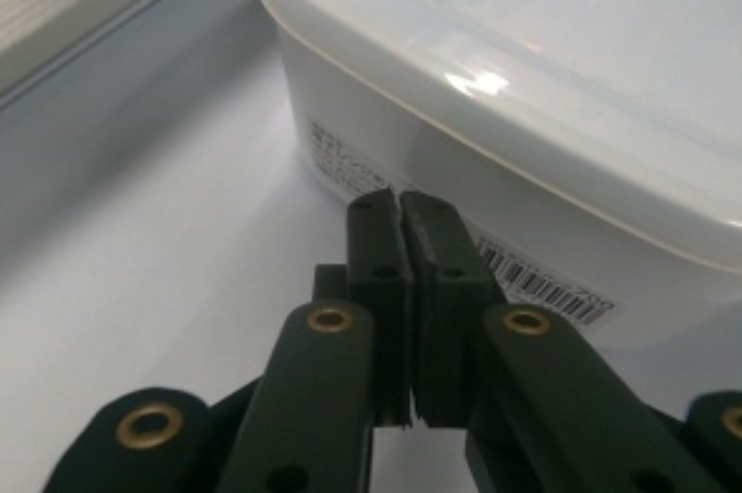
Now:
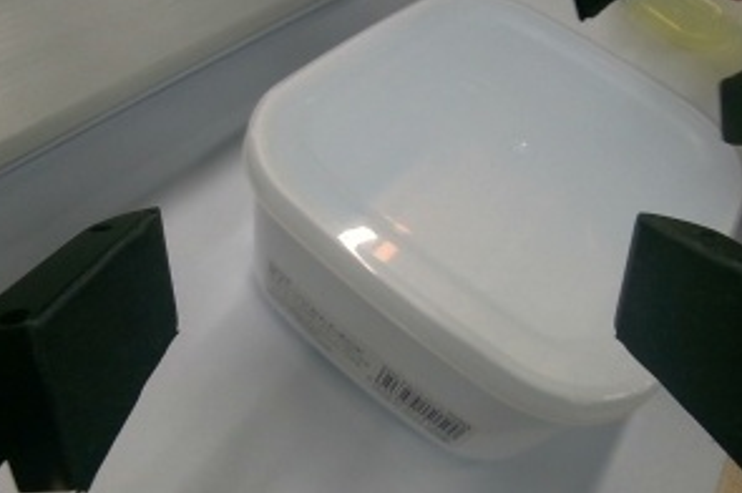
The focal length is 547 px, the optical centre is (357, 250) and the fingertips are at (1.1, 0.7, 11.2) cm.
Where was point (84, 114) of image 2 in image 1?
[103, 6]
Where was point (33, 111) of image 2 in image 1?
[44, 6]
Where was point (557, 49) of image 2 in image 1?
out of view
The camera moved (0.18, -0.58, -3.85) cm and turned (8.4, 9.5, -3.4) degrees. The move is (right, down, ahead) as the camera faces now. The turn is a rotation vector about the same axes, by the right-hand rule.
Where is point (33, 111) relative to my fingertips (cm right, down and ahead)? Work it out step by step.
Same point in image 1: (44, 6)
Lens distortion: small
Corrected for the turn = (44, 6) rotated by (-8.4, -9.5, 3.4) degrees = (-52, 54)
Parallax in x = -52 - 33 = -85 px
Pixels from centre = -52 - 357 = -409 px
Depth = (focal length * move right - pixels from centre * move ahead) / parallax = (547 * 0.18 - (-409) * (-3.85)) / (-85) = (98.46 - 1574.65) / (-85) = -1476.19 / (-85) = 17.4 cm
Right of the camera = (x - centre x) * depth / focal length = (33 - 357) * 17.4 / 547 = -10.3 cm
Down from the camera = (y - centre y) * depth / focal length = (111 - 250) * 17.4 / 547 = -4.4 cm
Offset = (right, down, depth) - fingertips = (-10.3, -4.4, 17.4) - (1.1, 0.7, 11.2) = (-11.4, -5.1, 6.2) cm
If I closed now, would that point be between the fingertips? no
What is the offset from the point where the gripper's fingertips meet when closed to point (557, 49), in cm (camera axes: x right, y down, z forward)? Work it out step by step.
Same point in image 1: out of view, so can't triangulate
Depth: about 17.4 cm
Right of the camera = (x - centre x) * depth / focal length = (557 - 357) * 17.4 / 547 = 6.4 cm
Down from the camera = (y - centre y) * depth / focal length = (49 - 250) * 17.4 / 547 = -6.4 cm
Offset = (right, down, depth) - fingertips = (6.4, -6.4, 17.4) - (1.1, 0.7, 11.2) = (5.3, -7.1, 6.2) cm
If I closed now, would that point be between the fingertips? no
